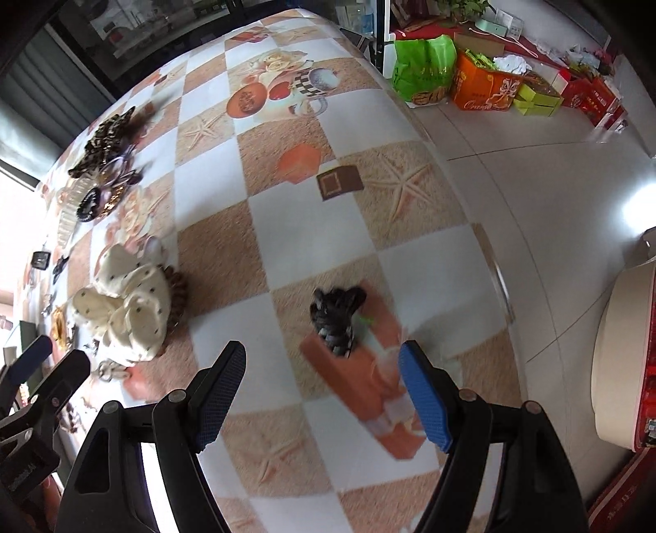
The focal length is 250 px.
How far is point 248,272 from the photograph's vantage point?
147 mm

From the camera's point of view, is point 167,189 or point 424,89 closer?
point 167,189

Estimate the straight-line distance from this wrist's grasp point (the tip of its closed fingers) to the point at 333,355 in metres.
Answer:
0.006

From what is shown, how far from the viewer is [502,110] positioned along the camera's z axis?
2.488 ft

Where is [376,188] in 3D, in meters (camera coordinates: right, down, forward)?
(0.033, -0.054, 0.139)

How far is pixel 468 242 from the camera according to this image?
126 millimetres

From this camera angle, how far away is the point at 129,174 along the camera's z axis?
183 millimetres

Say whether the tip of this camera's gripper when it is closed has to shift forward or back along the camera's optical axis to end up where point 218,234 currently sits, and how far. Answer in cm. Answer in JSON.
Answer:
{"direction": "forward", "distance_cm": 2.7}

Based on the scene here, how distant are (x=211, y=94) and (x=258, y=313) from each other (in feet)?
0.766

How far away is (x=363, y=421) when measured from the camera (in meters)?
0.120

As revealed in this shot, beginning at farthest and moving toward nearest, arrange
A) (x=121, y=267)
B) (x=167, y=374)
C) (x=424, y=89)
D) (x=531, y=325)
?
(x=424, y=89), (x=531, y=325), (x=167, y=374), (x=121, y=267)

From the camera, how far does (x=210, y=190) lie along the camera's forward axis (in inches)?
6.47

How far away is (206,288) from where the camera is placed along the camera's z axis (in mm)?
150

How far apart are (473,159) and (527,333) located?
0.644 m

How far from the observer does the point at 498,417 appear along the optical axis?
0.060m

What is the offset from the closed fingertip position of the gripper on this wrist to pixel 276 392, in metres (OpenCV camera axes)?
(-0.027, 0.028, 0.002)

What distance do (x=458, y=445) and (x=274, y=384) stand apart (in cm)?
10.5

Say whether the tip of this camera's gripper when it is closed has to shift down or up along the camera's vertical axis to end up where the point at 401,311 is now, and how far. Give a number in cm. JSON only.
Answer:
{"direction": "up", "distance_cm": 2.0}

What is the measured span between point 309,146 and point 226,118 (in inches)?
3.75

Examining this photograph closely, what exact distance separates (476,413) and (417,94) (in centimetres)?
105.0

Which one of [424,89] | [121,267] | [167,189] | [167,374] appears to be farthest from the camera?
[424,89]

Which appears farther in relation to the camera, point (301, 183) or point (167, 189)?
point (167, 189)

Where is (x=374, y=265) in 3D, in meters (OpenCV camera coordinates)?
(0.029, -0.008, 0.132)

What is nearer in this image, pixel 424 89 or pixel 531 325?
pixel 531 325

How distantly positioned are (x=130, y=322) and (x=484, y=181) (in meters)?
0.993

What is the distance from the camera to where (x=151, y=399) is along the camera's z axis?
0.141 meters

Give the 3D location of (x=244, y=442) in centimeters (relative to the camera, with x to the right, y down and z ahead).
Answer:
(-4.8, 10.1, 12.8)
